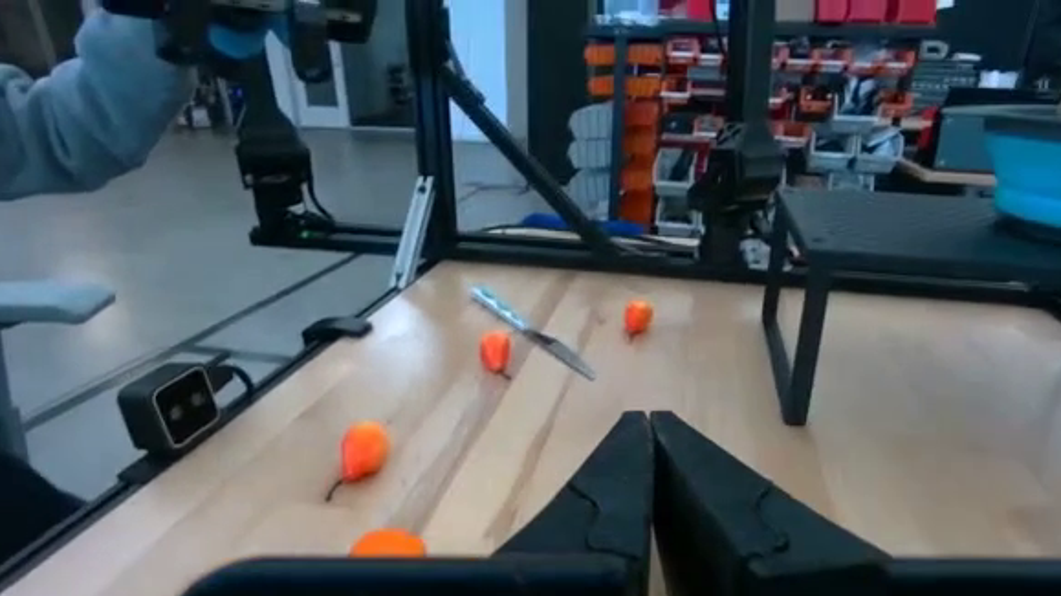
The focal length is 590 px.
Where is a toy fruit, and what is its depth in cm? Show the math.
Pixel: (387, 541)
Endpoints: (354, 542), (424, 542)
Size in pixels = 424 − 354 = 70 px
Actual size ≈ 3.3 cm
Distance from the camera = focal length × actual size / size in pixels = 590 × 3.3 / 70 = 27.8 cm
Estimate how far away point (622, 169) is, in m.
2.586
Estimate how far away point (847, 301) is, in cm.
68.0
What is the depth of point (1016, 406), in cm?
47.3
